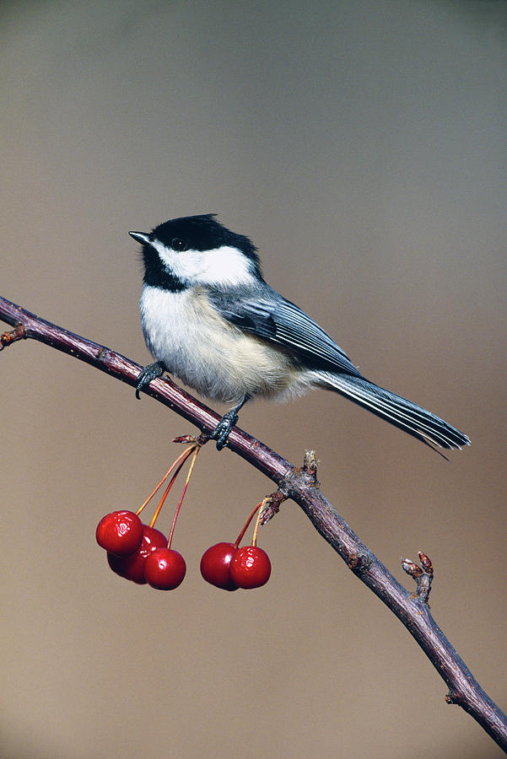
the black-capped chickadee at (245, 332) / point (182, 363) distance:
2.2 cm
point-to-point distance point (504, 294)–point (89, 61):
15.8 cm
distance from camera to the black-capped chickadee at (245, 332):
19.5 cm
